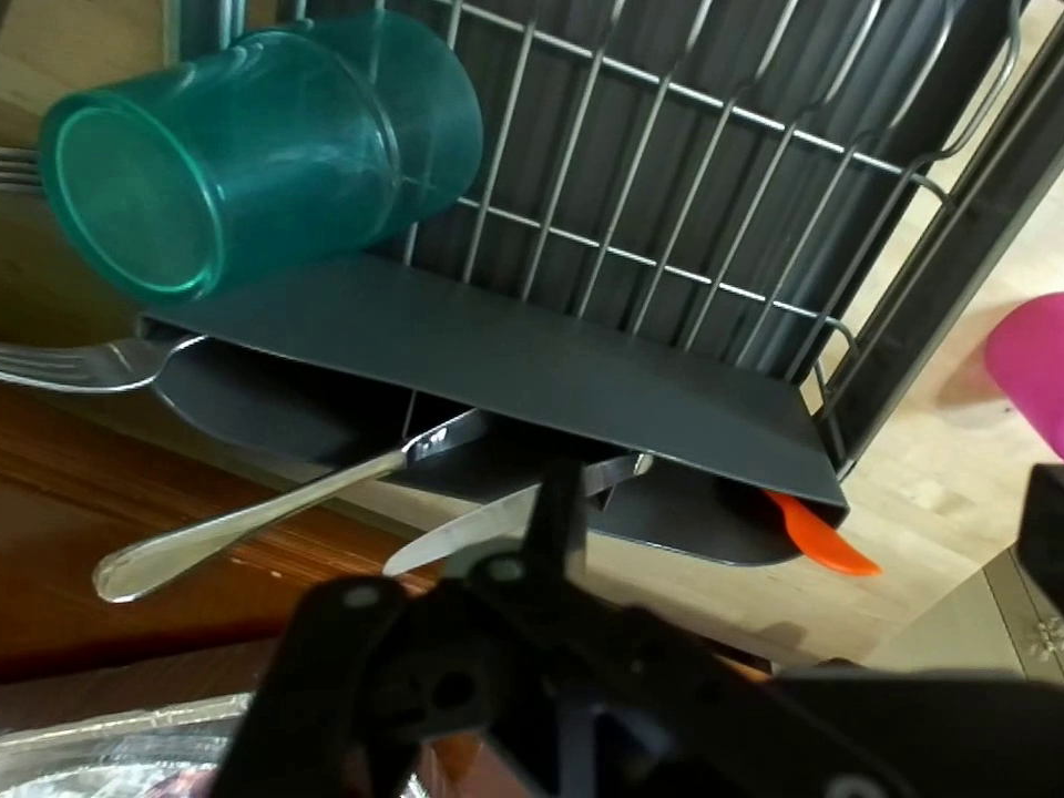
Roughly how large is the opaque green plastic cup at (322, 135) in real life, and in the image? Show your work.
Physical size ≈ 15.3 cm
Opposite edges: (56, 215), (473, 90)
Apparent size = √((473 − 56)² + (215 − 90)²) = 435 px
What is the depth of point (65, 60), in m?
0.371
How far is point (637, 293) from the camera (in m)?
0.425
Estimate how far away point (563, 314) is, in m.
0.427
